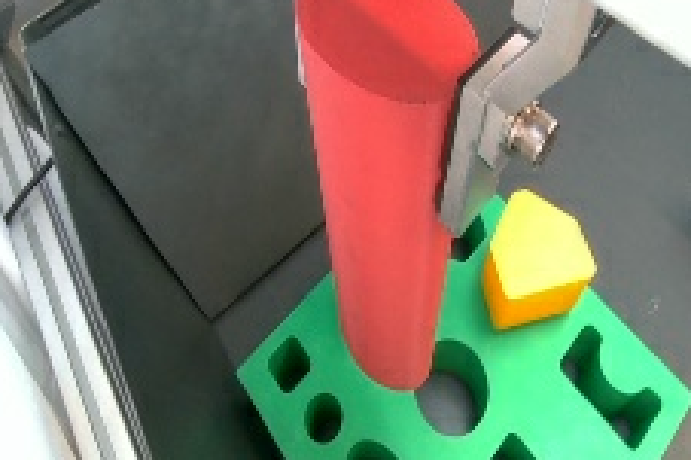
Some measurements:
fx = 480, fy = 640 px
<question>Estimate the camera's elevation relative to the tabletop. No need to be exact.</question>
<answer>15 in</answer>
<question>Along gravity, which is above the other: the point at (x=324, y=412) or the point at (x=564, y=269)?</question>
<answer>the point at (x=564, y=269)</answer>
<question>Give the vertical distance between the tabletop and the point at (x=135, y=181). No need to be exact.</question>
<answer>4 in</answer>
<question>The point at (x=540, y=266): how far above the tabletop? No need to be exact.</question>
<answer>4 in</answer>
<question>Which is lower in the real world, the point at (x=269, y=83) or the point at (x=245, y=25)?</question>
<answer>the point at (x=269, y=83)</answer>
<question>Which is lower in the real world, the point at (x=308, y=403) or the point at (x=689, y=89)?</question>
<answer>the point at (x=689, y=89)</answer>
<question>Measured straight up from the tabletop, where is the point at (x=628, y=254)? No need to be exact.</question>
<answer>0 in</answer>
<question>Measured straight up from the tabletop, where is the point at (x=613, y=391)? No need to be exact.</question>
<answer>2 in</answer>
